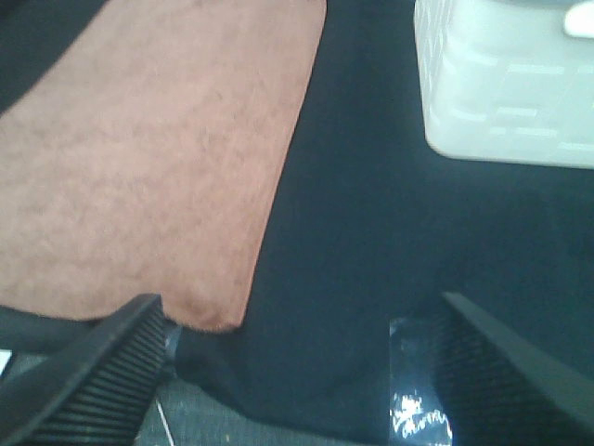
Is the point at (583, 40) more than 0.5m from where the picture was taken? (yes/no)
no
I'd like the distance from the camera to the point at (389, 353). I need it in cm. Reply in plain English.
Along the camera's viewing axis, the point at (389, 353) is 37.2cm out.
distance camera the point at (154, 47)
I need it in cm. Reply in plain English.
In camera coordinates, the point at (154, 47) has a depth of 63.1cm.
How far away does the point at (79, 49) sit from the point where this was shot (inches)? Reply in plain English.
The estimated depth of the point at (79, 49) from the camera is 24.7in.
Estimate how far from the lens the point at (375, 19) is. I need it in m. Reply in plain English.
The distance between the lens and the point at (375, 19) is 0.675m.
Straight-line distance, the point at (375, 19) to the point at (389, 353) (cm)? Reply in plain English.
Straight-line distance, the point at (375, 19) to the point at (389, 353): 49.3cm.
